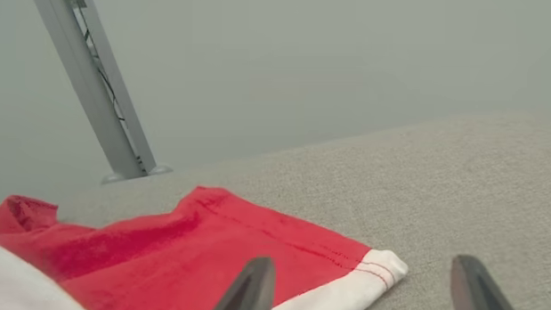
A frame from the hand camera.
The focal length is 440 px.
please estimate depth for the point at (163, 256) Depth: 24.2 cm.
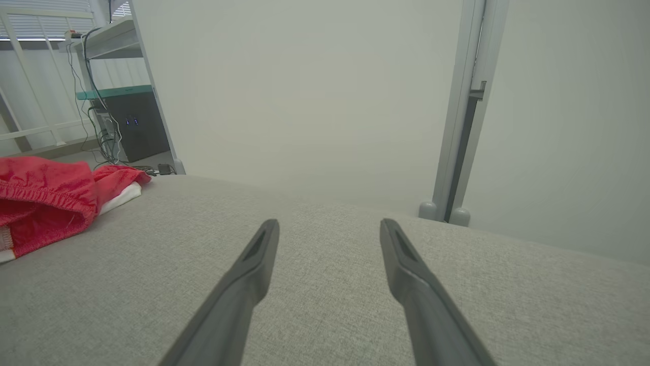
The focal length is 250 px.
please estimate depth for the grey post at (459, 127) Depth: 50.5 cm.
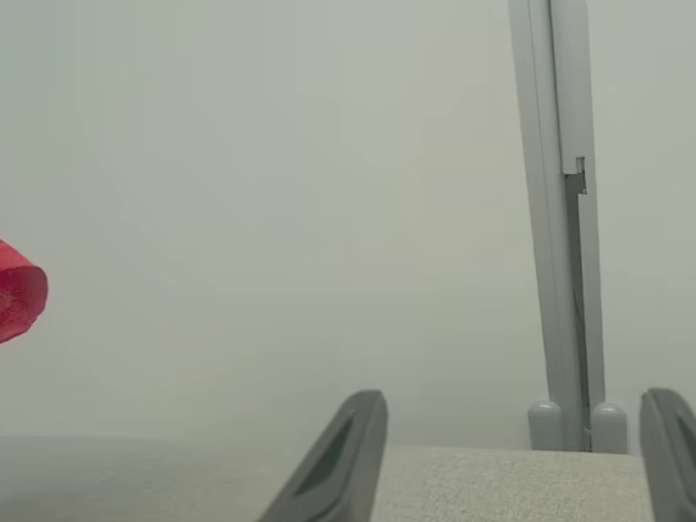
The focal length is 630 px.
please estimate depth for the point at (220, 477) Depth: 40.9 cm.
